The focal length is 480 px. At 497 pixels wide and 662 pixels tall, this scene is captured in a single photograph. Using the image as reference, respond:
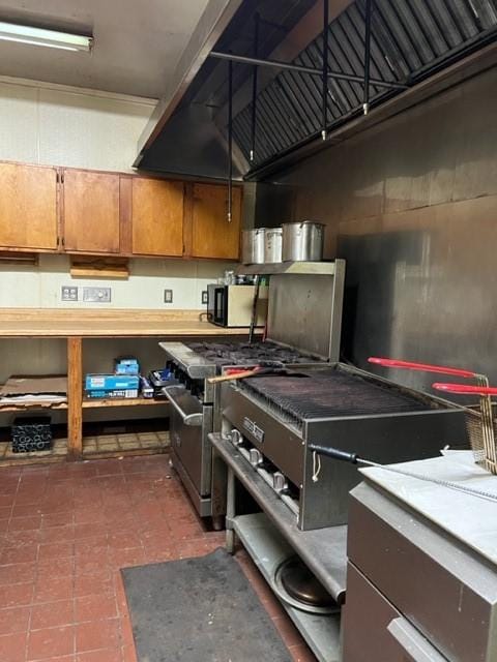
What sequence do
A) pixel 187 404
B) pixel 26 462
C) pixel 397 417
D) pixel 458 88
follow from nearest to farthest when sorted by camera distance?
pixel 397 417, pixel 458 88, pixel 187 404, pixel 26 462

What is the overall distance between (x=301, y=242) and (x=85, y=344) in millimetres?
2238

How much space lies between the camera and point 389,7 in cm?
188

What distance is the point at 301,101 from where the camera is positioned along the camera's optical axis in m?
2.79

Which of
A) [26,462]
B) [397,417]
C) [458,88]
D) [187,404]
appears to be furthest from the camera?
[26,462]

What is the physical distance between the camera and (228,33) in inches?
99.5

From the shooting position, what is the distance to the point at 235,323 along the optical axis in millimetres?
3668

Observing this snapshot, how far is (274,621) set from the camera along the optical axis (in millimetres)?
1859

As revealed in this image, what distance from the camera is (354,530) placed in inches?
43.3

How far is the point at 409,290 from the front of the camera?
223cm

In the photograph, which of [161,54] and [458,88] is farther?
[161,54]

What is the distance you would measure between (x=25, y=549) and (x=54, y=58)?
3.00m

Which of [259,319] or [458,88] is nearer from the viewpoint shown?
[458,88]

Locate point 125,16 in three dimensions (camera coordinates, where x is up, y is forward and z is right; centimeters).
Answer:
(172, 263, -67)

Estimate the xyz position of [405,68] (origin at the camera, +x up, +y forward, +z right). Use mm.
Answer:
(1094, 2010, 654)

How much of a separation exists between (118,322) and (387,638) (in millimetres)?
3236

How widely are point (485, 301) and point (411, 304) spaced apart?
0.43 meters

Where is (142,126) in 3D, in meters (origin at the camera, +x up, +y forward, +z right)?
(1.66, 3.92, -0.86)

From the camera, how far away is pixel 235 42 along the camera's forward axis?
8.66 feet

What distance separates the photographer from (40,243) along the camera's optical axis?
352 centimetres

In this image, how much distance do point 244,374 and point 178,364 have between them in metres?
0.65

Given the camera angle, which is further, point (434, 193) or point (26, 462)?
point (26, 462)

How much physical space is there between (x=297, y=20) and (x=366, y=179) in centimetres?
84
